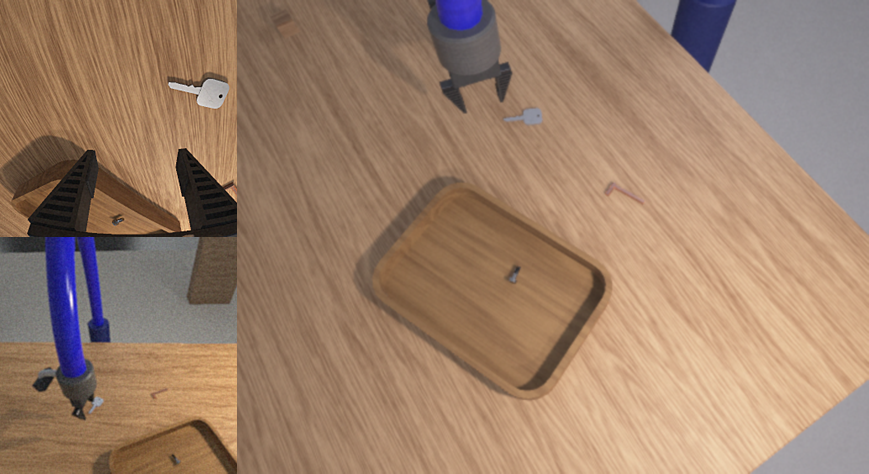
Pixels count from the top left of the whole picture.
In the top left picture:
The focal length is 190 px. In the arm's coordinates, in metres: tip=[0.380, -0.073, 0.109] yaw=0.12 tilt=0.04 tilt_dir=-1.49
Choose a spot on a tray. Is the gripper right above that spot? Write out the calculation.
Tray: pixel (99, 205)
Where the gripper would land: (135, 98)
Offset right in the picture ≈ -0.059 m
Offset up in the picture ≈ -0.176 m
Picture right, in the arm's axes = (cos(yaw), sin(yaw)) = (cos(0.12), sin(0.12)) = (0.993, 0.120)
Picture up, in the arm's axes = (-sin(yaw), cos(yaw)) = (-0.120, 0.993)
Move = offset right × picture right + offset up × picture up = -0.059 × (0.993, 0.120) + (-0.176) × (-0.120, 0.993) = (-0.037, -0.182) m
New position = tip + move = (0.380, -0.073) + (-0.037, -0.182) = (0.343, -0.255) m
Length of the move = √((-0.037)² + (-0.182)²) = 0.186 m
Lined up (within 0.02 m)? 0.186 ≥ 0.02, so no
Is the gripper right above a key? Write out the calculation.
Key: pixel (206, 91)
Where the gripper would land: (135, 98)
Offset right in the picture ≈ 0.060 m
Offset up in the picture ≈ 0.008 m
Picture right, in the arm's axes = (cos(yaw), sin(yaw)) = (cos(0.12), sin(0.12)) = (0.993, 0.120)
Picture up, in the arm's axes = (-sin(yaw), cos(yaw)) = (-0.120, 0.993)
Move = offset right × picture right + offset up × picture up = 0.060 × (0.993, 0.120) + 0.008 × (-0.120, 0.993) = (0.059, 0.015) m
New position = tip + move = (0.380, -0.073) + (0.059, 0.015) = (0.439, -0.058) m
Length of the move = √(0.059² + 0.015²) = 0.061 m
Lined up (within 0.02 m)? 0.061 ≥ 0.02, so no
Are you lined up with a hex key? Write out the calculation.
Hex key: pixel (234, 188)
Where the gripper would land: (135, 98)
Offset right in the picture ≈ 0.139 m
Offset up in the picture ≈ -0.150 m
Picture right, in the arm's axes = (cos(yaw), sin(yaw)) = (cos(0.12), sin(0.12)) = (0.993, 0.120)
Picture up, in the arm's axes = (-sin(yaw), cos(yaw)) = (-0.120, 0.993)
Move = offset right × picture right + offset up × picture up = 0.139 × (0.993, 0.120) + (-0.150) × (-0.120, 0.993) = (0.156, -0.132) m
New position = tip + move = (0.380, -0.073) + (0.156, -0.132) = (0.536, -0.205) m
Length of the move = √(0.156² + (-0.132)²) = 0.204 m
Lined up (within 0.02 m)? 0.204 ≥ 0.02, so no
